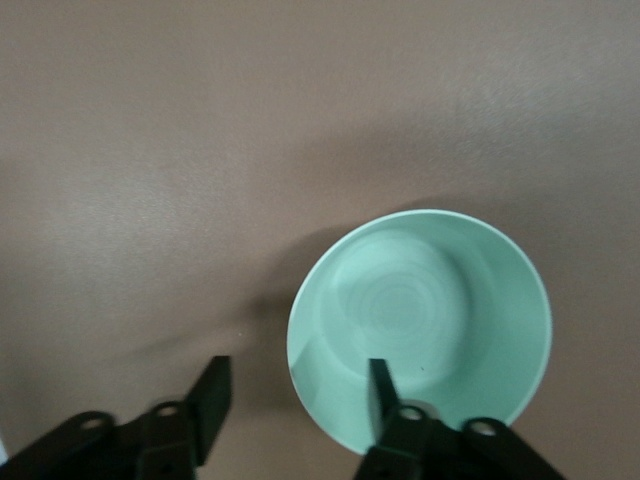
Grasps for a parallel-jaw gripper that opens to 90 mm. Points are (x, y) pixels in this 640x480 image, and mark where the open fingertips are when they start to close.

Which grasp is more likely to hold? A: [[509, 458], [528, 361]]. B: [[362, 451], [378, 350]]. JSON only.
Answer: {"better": "B", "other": "slips"}

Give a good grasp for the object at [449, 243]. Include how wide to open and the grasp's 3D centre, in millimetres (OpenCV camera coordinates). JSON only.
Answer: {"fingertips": [[406, 268], [411, 171]], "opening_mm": 49, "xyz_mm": [44, -12, 197]}

